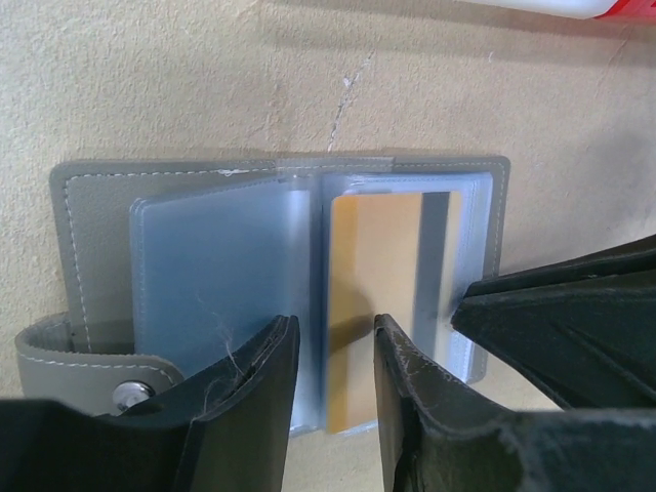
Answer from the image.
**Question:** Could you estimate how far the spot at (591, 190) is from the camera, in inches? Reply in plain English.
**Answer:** The spot at (591, 190) has a depth from the camera of 8 in.

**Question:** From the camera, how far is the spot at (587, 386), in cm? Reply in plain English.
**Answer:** The camera is separated from the spot at (587, 386) by 14 cm.

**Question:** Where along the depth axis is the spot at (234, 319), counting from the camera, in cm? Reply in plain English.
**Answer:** From where the picture was taken, the spot at (234, 319) is about 13 cm away.

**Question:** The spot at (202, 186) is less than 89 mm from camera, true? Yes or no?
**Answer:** no

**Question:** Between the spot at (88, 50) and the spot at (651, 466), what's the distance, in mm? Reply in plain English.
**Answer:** The estimated distance from the spot at (651, 466) to the spot at (88, 50) is 134 mm.

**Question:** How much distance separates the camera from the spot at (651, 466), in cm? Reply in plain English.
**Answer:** The spot at (651, 466) sits 3 cm from the camera.

